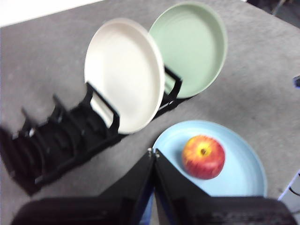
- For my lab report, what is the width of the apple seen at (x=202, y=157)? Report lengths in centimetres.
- 6.9 cm, roughly.
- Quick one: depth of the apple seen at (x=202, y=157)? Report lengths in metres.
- I'd say 0.345 m.
